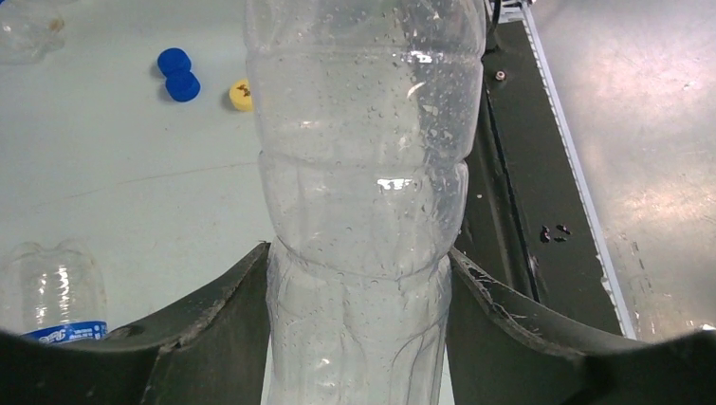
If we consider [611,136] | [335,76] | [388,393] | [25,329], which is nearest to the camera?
[335,76]

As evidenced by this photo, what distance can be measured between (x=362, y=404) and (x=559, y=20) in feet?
1.500

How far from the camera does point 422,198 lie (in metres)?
0.095

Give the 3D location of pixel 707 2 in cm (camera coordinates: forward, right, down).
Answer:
(43.2, 38.0, -21.7)

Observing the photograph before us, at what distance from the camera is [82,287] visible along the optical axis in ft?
0.984

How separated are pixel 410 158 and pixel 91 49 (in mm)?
468

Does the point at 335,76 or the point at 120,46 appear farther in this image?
the point at 120,46

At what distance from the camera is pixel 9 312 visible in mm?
283

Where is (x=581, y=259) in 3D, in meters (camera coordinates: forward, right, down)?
(0.327, 0.183, 0.047)

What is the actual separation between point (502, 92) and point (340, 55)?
1.122 ft

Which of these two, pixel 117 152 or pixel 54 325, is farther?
pixel 117 152

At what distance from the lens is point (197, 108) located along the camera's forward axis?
0.398 m

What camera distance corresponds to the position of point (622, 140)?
1.213 feet

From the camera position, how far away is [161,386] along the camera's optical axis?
0.219 feet

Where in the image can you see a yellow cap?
(240, 93)

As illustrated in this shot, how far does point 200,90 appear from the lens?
0.406m

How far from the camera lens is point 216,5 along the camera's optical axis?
0.448m

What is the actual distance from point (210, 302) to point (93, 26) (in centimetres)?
47.6
